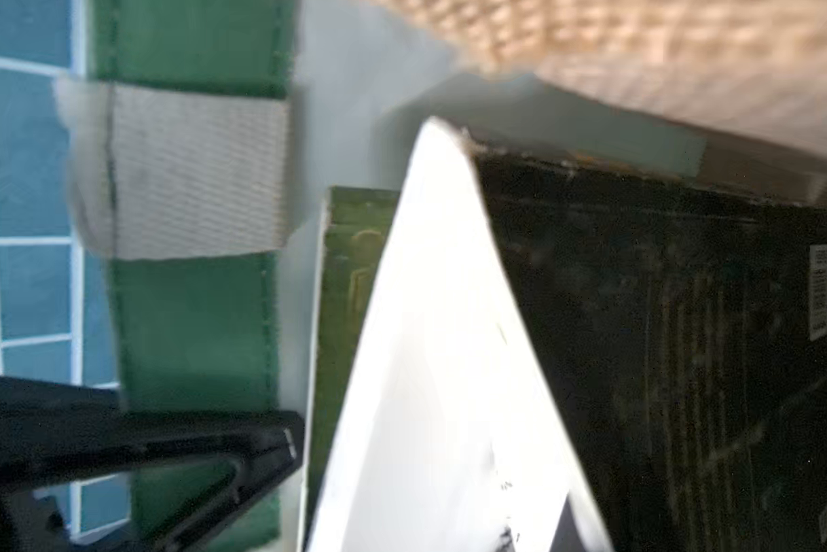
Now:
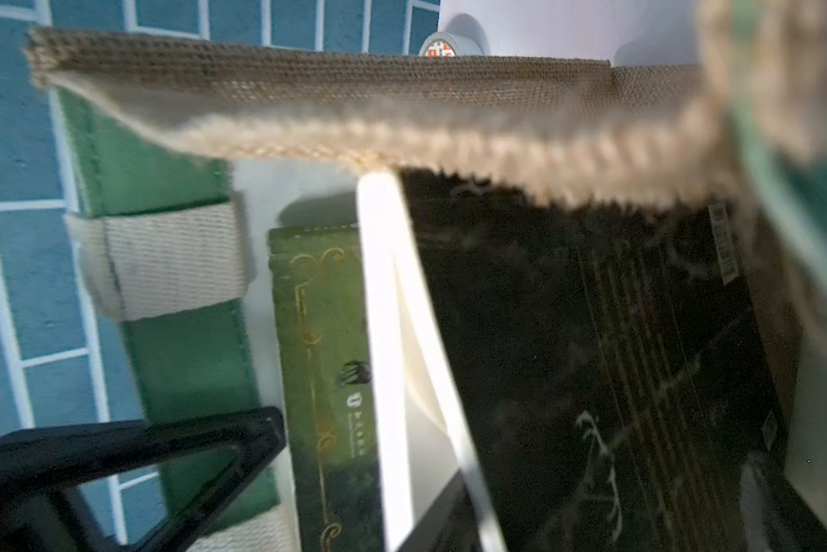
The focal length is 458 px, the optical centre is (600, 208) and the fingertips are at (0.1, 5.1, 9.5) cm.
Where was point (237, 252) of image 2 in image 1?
[282, 180]
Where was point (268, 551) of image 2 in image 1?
out of view
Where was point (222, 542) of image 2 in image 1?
out of view
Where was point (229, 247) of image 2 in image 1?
[273, 171]
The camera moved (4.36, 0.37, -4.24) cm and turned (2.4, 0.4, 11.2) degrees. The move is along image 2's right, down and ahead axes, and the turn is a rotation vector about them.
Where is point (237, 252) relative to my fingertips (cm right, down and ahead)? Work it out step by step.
Match in image 1: (282, 180)
Lens distortion: small
Corrected for the turn = (282, 180) rotated by (-2.4, -0.4, -11.2) degrees = (279, 262)
Parallax in x = 279 - 237 = 42 px
Pixels from centre = 279 - 600 = -321 px
Depth = (focal length * move right - pixels from centre * move ahead) / parallax = (458 * 4.36 - (-321) * (-4.24)) / 42 = (1996.88 - 1361.04) / 42 = 635.84 / 42 = 15.1 cm
Right of the camera = (x - centre x) * depth / focal length = (237 - 600) * 15.1 / 458 = -12.0 cm
Down from the camera = (y - centre y) * depth / focal length = (252 - 208) * 15.1 / 458 = 1.5 cm
From the fingertips = (right, down, depth) - fingertips = (-12.0, 1.5, 15.1) - (0.1, 5.1, 9.5) = (-12.1, -3.6, 5.6) cm
Between the fingers? no
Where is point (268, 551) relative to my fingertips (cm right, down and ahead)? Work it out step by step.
Match in image 1: out of view, so can't triangulate
Estimated depth ~ 17.0 cm
Right of the camera ~ -12.4 cm
Down from the camera ~ 11.9 cm
From the fingertips = (right, down, depth) - fingertips = (-12.4, 11.9, 17.0) - (0.1, 5.1, 9.5) = (-12.5, 6.8, 7.5) cm
Between the fingers? no
